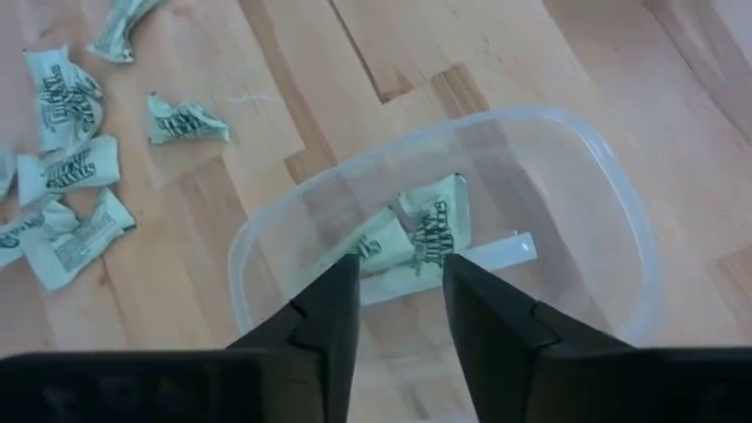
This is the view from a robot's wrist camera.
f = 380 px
* **axial distance tip to the pale green packet @ (x=179, y=122):** 105 millimetres.
* **fingertips to the green-white packet @ (x=59, y=256):** 208 millimetres.
* **the pale green packet @ (x=179, y=122) lateral side:** Left.
